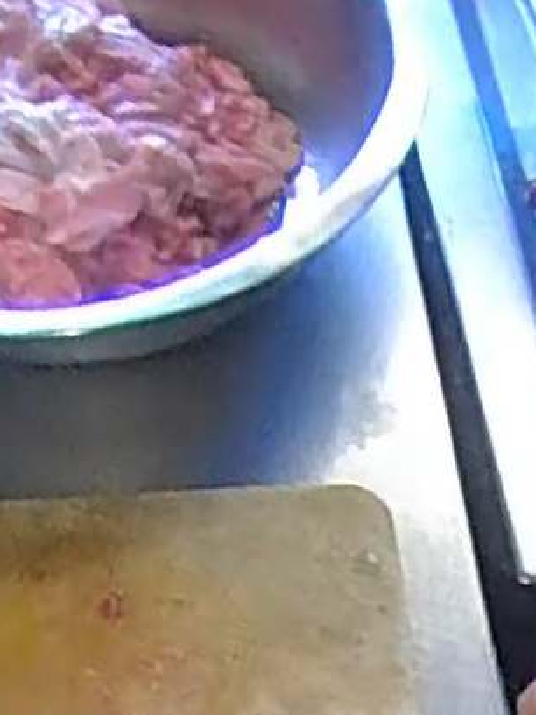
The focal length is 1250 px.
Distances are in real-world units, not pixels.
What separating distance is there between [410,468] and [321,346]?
7.5 cm

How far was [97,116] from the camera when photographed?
62.5 cm

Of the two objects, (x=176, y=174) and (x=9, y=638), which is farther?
(x=176, y=174)

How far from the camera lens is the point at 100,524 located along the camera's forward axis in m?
0.536

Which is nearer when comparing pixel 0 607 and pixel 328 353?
pixel 0 607

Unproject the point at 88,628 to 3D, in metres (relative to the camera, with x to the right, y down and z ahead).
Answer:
(-0.074, 0.112, 0.507)

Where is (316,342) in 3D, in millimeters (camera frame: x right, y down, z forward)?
(23, -6, 598)

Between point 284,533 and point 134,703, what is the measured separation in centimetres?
10.0

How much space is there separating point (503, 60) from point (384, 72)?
0.618 ft

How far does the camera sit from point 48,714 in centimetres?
48.3

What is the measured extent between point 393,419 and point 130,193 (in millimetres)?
165

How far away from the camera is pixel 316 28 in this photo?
26.20 inches

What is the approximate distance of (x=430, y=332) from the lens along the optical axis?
62.5 cm

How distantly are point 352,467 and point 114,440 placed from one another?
12.2cm

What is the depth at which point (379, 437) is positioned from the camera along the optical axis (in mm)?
584

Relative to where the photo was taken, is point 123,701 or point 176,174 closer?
point 123,701

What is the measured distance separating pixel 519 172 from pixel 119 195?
0.239 meters

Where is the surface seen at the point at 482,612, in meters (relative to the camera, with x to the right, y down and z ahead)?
(0.091, 0.108, 0.522)

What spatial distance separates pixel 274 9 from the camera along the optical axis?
0.692 m

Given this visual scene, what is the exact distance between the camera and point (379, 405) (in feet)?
1.953

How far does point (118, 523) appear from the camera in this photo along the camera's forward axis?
53.7 centimetres
